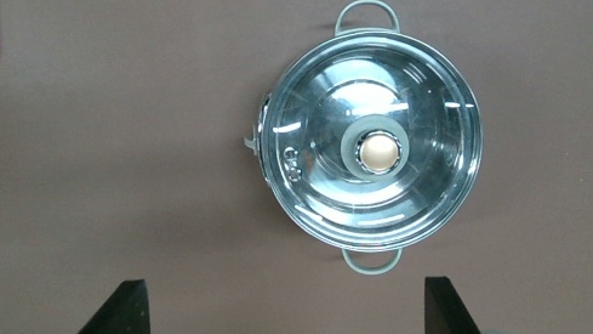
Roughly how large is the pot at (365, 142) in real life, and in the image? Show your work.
Real size ≈ 25.6 cm
Opposite edges: (291, 65), (451, 216)
Size in pixels = √((451 − 291)² + (216 − 65)²) = 220 px
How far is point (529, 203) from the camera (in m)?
0.650
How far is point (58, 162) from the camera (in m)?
0.633
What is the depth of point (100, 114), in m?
0.629
